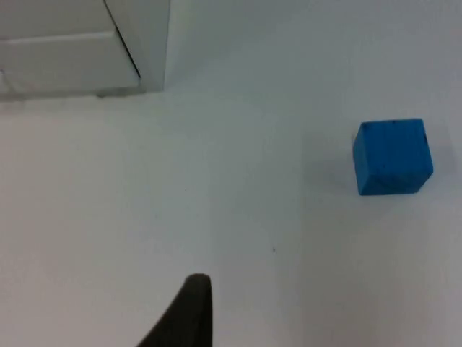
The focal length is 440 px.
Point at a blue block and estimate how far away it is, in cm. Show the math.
Position in the image: (392, 157)
Edges: (354, 159), (430, 155)
Size in pixels = √((430 - 354)² + (159 - 155)²) = 76 px
True size ≈ 6.4 cm
Depth = focal length · true size / size in pixels = 440 · 6.4 / 76 = 37.1 cm
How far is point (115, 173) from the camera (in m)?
0.429
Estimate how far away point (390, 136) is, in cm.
35.7
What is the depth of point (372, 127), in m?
0.362
